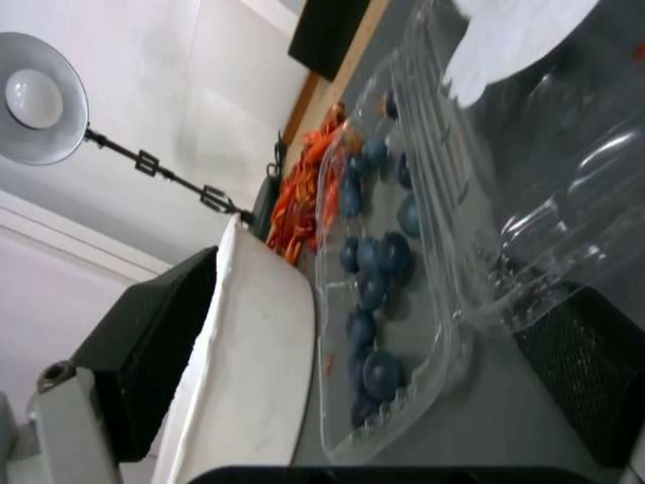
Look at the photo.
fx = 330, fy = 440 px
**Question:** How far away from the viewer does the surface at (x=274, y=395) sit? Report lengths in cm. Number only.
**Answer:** 24.9

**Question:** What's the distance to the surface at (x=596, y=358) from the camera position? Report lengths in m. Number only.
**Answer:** 0.072

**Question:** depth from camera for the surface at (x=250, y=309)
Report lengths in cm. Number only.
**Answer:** 25.3

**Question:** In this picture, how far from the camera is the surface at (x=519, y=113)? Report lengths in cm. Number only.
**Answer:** 15.4

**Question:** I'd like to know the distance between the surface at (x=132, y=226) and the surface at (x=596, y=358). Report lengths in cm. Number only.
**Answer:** 111.3

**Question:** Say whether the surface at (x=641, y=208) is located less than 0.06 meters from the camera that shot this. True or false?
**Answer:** False.

